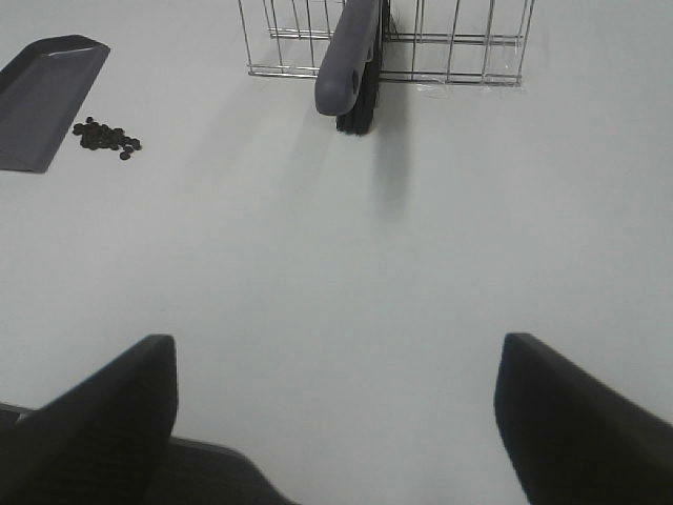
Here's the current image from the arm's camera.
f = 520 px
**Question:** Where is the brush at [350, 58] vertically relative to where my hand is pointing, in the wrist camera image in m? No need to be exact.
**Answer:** up 0.06

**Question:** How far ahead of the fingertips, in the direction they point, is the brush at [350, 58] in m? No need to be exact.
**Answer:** 0.28

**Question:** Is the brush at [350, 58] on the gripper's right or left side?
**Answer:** right

